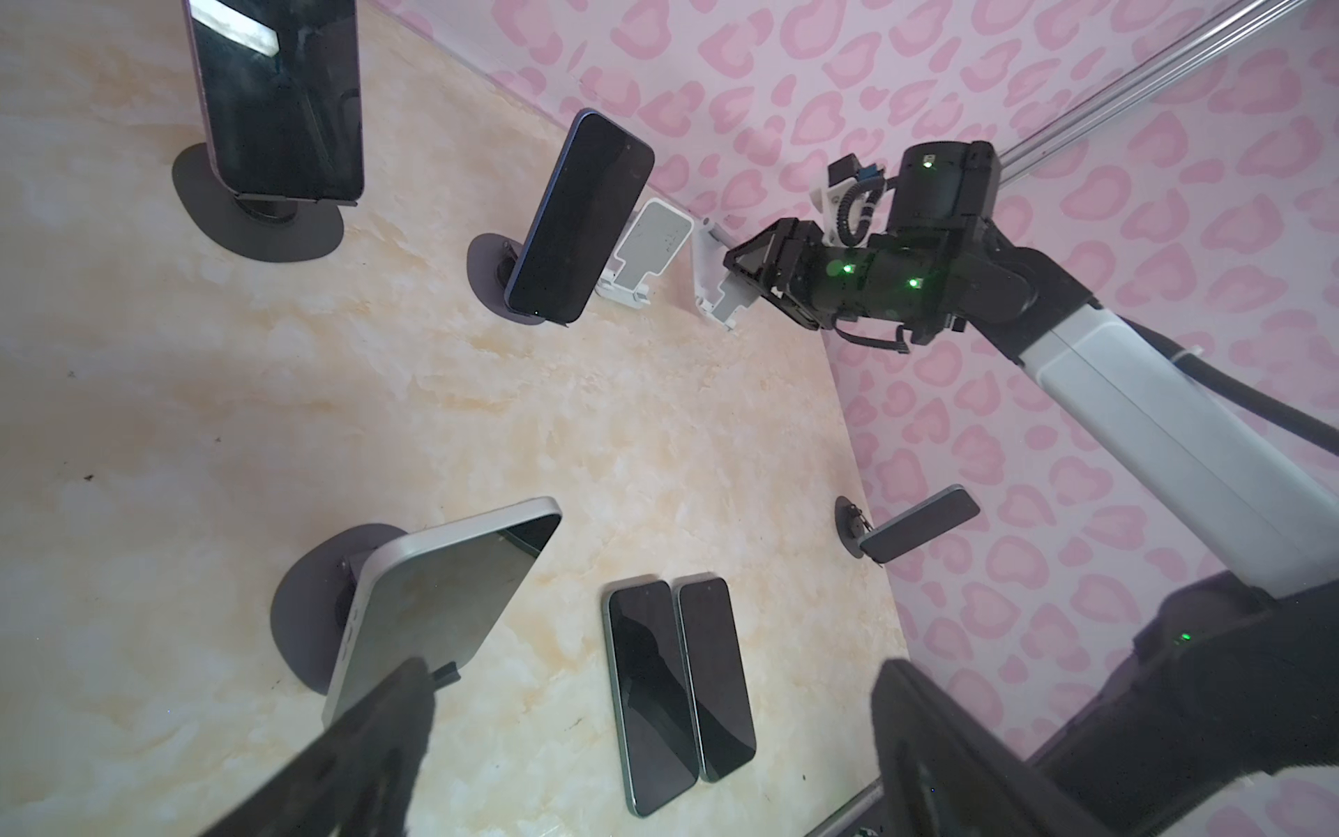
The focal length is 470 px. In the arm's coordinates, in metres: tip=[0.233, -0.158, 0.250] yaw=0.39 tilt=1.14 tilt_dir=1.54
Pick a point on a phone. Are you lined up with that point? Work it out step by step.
Phone: pixel (434, 609)
Spot straight below the gripper: (341, 702)
Offset right in the image ~ -0.002 m
Offset up in the image ~ 0.029 m
Image right, in the arm's axes = (cos(yaw), sin(yaw)) = (cos(0.39), sin(0.39)) = (0.925, 0.380)
Image up, in the arm's axes = (-sin(yaw), cos(yaw)) = (-0.380, 0.925)
Move = offset right * image right + offset up * image up = -0.002 * (0.925, 0.380) + 0.029 * (-0.380, 0.925) = (-0.013, 0.026) m
Target = tip + move = (0.233, -0.158) + (-0.013, 0.026) = (0.220, -0.132) m
Distance to move = sqrt((-0.013)**2 + 0.026**2) = 0.029 m
Lined up (within 0.02 m)? 0.029 >= 0.02, so no
